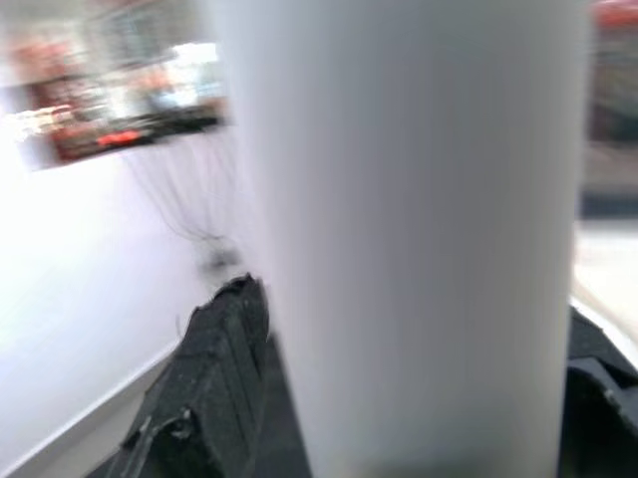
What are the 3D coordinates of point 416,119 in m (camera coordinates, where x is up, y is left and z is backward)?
(0.013, -0.011, -0.045)

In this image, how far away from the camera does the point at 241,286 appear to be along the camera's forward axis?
0.281 ft

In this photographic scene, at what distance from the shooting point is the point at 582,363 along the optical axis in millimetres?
59

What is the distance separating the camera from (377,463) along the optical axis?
60 mm

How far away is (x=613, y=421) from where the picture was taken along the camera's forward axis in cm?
5.5

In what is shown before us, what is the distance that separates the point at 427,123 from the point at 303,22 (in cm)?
1.7

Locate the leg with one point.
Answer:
[419,240]

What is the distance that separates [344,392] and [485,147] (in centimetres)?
3.8

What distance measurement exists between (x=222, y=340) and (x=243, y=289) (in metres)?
0.016

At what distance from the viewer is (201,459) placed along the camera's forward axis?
60 millimetres

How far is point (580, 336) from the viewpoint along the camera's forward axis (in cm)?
6.3

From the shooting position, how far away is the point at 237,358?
0.073 m

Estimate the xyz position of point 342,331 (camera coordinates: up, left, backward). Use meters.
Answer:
(-0.013, -0.003, -0.054)

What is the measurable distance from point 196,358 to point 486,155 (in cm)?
5.3

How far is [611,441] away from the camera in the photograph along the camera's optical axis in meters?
0.056
